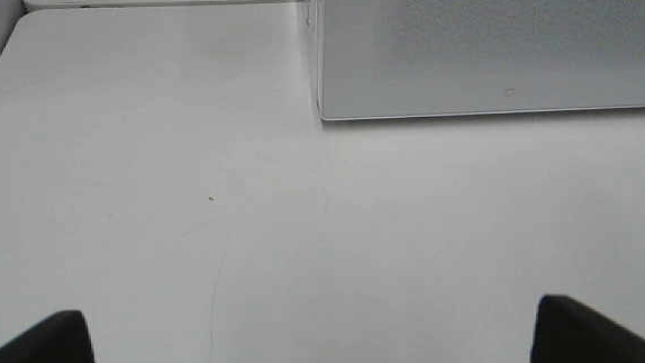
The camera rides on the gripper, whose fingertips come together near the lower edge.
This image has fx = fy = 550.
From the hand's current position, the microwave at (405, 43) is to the right.
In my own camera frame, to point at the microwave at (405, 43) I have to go up.
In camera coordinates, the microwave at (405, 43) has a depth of 19in.
